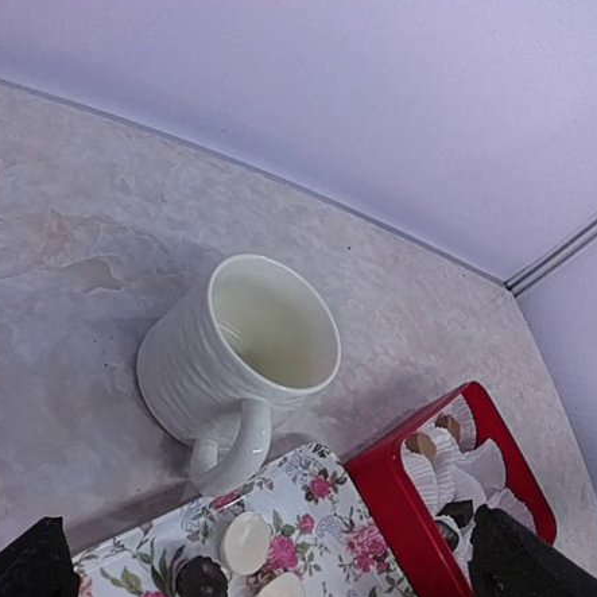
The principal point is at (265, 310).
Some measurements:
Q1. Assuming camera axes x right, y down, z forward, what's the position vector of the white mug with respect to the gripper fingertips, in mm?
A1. [-3, -30, 215]

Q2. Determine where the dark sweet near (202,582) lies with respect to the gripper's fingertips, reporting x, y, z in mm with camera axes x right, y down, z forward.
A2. [-33, 86, 118]

